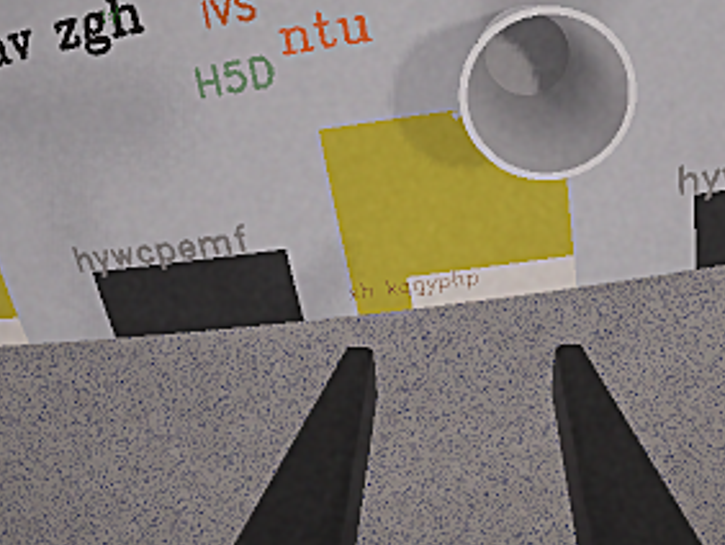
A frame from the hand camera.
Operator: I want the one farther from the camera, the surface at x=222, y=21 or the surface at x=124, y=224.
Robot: surface at x=124, y=224
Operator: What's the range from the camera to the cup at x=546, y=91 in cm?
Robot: 37.5
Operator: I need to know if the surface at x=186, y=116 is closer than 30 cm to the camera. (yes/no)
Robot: no
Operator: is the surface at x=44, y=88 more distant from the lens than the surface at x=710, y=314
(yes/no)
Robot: no
